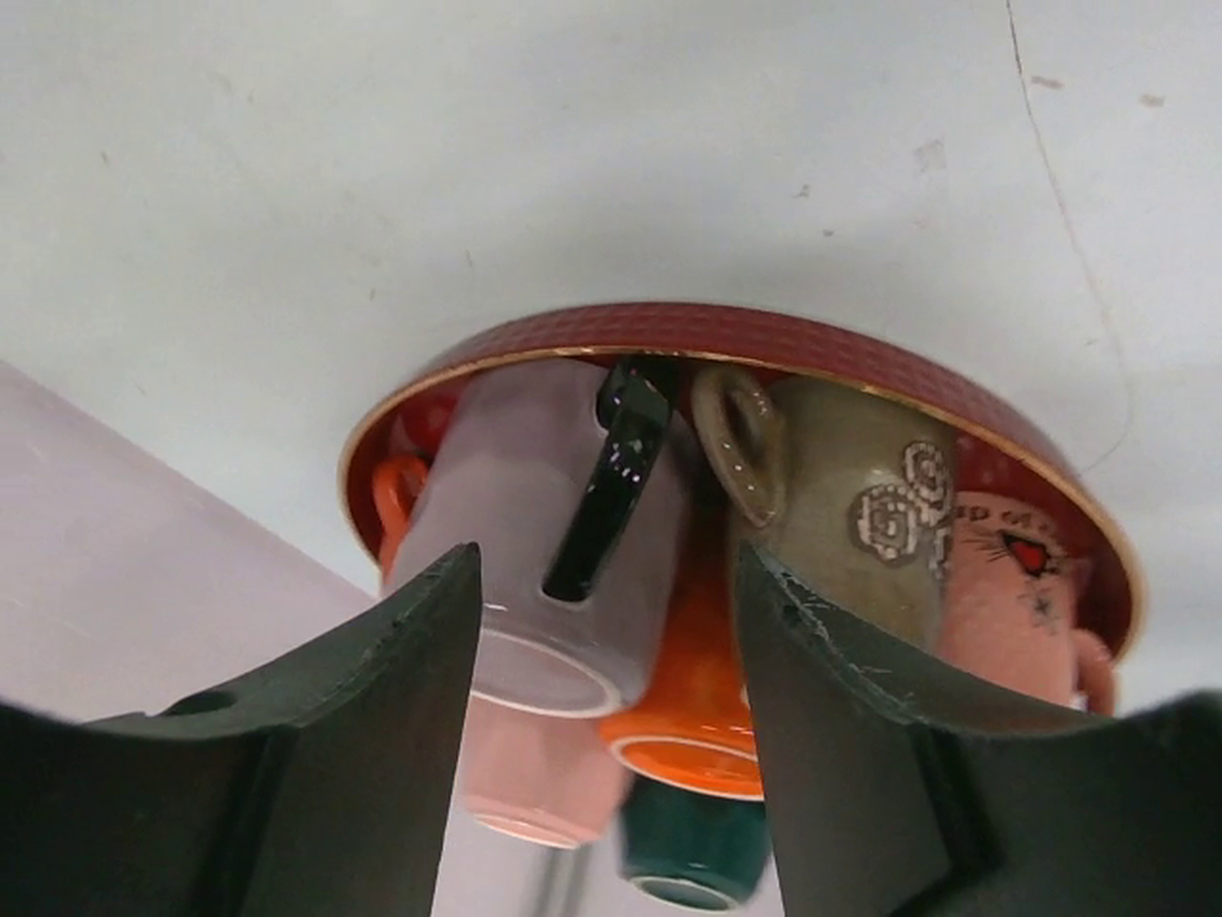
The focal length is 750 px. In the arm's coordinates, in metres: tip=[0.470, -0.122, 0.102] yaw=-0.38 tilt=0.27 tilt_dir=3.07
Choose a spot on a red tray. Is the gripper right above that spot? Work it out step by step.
Red tray: at (770, 342)
Where the gripper would land: (672, 328)
Offset right in the image ≈ 0.024 m
Offset up in the image ≈ -0.006 m
Image right, in the arm's axes = (cos(yaw), sin(yaw)) = (cos(-0.38), sin(-0.38)) = (0.929, -0.371)
Image up, in the arm's axes = (-sin(yaw), cos(yaw)) = (0.371, 0.929)
Move = offset right × image right + offset up × image up = 0.024 × (0.929, -0.371) + (-0.006) × (0.371, 0.929) = (0.020, -0.014) m
New position = tip + move = (0.470, -0.122) + (0.020, -0.014) = (0.490, -0.136) m
Distance to move = √(0.020² + (-0.014)²) = 0.024 m
Lined up (within 0.02 m)? 0.024 ≥ 0.02, so no
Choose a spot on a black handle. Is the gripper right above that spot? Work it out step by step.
Black handle: at (638, 396)
Where the gripper would land: (672, 328)
Offset right in the image ≈ -0.006 m
Offset up in the image ≈ -0.017 m
Image right, in the arm's axes = (cos(yaw), sin(yaw)) = (cos(-0.38), sin(-0.38)) = (0.929, -0.371)
Image up, in the arm's axes = (-sin(yaw), cos(yaw)) = (0.371, 0.929)
Move = offset right × image right + offset up × image up = -0.006 × (0.929, -0.371) + (-0.017) × (0.371, 0.929) = (-0.012, -0.014) m
New position = tip + move = (0.470, -0.122) + (-0.012, -0.014) = (0.458, -0.136) m
Distance to move = √((-0.012)² + (-0.014)²) = 0.018 m
Lined up (within 0.02 m)? 0.018 < 0.02, so yes
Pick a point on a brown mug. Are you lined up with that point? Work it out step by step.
Brown mug: at (833, 472)
Where the gripper would land: (672, 328)
Offset right in the image ≈ 0.046 m
Offset up in the image ≈ -0.027 m
Image right, in the arm's axes = (cos(yaw), sin(yaw)) = (cos(-0.38), sin(-0.38)) = (0.929, -0.371)
Image up, in the arm's axes = (-sin(yaw), cos(yaw)) = (0.371, 0.929)
Move = offset right × image right + offset up × image up = 0.046 × (0.929, -0.371) + (-0.027) × (0.371, 0.929) = (0.033, -0.042) m
New position = tip + move = (0.470, -0.122) + (0.033, -0.042) = (0.503, -0.164) m
Distance to move = √(0.033² + (-0.042)²) = 0.053 m
Lined up (within 0.02 m)? 0.053 ≥ 0.02, so no
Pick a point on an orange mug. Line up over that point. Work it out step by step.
Orange mug: at (690, 736)
Where the gripper would land: (672, 328)
Offset right in the image ≈ 0.025 m
Offset up in the image ≈ -0.112 m
Image right, in the arm's axes = (cos(yaw), sin(yaw)) = (cos(-0.38), sin(-0.38)) = (0.929, -0.371)
Image up, in the arm's axes = (-sin(yaw), cos(yaw)) = (0.371, 0.929)
Move = offset right × image right + offset up × image up = 0.025 × (0.929, -0.371) + (-0.112) × (0.371, 0.929) = (-0.018, -0.113) m
New position = tip + move = (0.470, -0.122) + (-0.018, -0.113) = (0.452, -0.235) m
Distance to move = √((-0.018)² + (-0.113)²) = 0.114 m
Lined up to begin with (within 0.02 m)? 0.114 ≥ 0.02, so no
